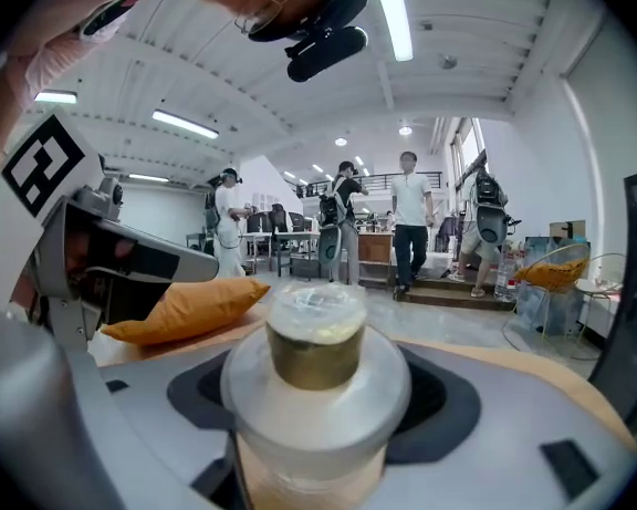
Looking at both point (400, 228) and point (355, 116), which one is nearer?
point (400, 228)

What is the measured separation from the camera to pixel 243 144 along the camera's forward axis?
299.2 centimetres

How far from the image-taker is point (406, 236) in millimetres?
1612

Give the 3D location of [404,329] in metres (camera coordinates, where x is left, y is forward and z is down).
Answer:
(-0.645, 1.115, 0.562)

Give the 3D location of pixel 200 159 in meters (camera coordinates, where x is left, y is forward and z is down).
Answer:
(2.926, 3.331, -2.346)

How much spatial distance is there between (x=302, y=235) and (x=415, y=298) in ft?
5.531

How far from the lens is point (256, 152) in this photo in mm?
2976

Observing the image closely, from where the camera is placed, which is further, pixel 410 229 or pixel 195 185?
pixel 195 185

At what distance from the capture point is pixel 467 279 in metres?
1.605

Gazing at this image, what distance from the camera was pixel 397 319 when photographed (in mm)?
1270

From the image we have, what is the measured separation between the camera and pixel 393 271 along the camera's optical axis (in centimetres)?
207.6

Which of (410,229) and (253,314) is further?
(410,229)

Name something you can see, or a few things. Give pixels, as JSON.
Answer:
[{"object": "container", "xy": [315, 382]}]

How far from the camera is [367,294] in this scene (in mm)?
1869

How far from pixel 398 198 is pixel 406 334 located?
4.408 feet

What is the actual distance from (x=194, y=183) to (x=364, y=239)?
5.313 metres

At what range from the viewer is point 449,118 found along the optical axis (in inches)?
132.13

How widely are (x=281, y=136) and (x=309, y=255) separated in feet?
7.288
